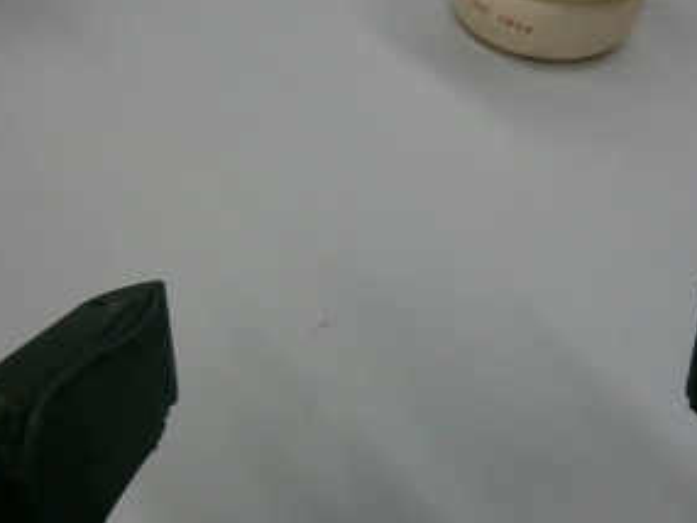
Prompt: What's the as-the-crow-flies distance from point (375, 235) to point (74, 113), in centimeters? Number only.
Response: 14.7

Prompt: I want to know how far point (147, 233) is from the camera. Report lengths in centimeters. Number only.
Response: 20.1

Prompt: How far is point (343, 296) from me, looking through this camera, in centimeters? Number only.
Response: 18.5

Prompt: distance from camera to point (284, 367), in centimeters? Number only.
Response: 16.8

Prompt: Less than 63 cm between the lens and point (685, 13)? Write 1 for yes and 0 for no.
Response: 1

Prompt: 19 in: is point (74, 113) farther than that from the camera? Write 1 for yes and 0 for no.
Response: 0

